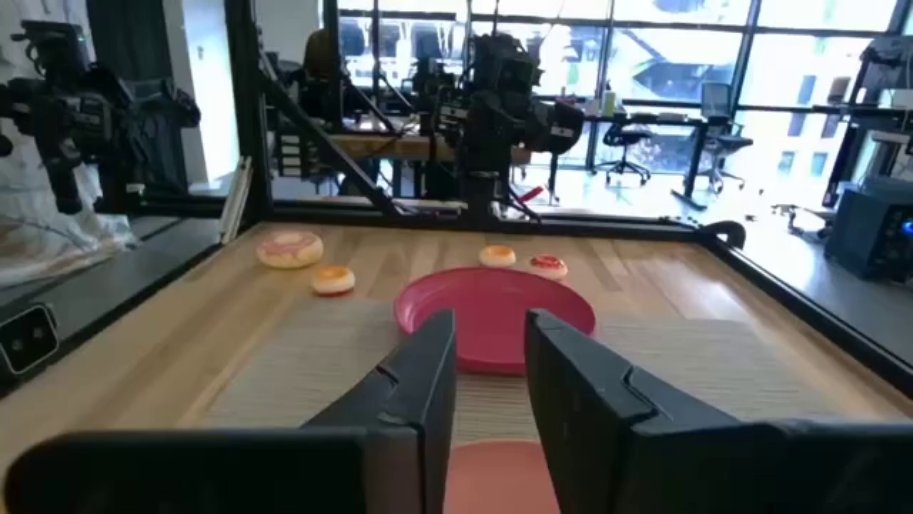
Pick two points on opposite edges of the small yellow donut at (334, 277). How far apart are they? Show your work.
True size ~ 4.6 cm
Edge pixels: (313, 280), (354, 280)
Apparent size = 354 - 313 = 41 px
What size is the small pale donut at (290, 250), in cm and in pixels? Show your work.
True size ~ 8.1 cm
Edge pixels: (257, 249), (323, 249)
Apparent size = 323 - 257 = 66 px
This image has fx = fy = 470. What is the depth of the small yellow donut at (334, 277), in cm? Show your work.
Distance from the camera = focal length * true size / apparent size = 470 * 4.6 / 41 = 52.7 cm
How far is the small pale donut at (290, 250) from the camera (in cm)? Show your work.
Distance from the camera = focal length * true size / apparent size = 470 * 8.1 / 66 = 57.7 cm
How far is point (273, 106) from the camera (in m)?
0.733
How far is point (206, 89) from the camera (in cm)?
341.8
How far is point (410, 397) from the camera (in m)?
0.065
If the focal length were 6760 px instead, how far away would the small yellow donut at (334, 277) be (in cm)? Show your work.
Distance from the camera = focal length * true size / apparent size = 6760 * 4.6 / 41 = 758.4 cm
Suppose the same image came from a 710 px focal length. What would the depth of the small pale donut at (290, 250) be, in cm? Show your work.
Distance from the camera = focal length * true size / apparent size = 710 * 8.1 / 66 = 87.1 cm
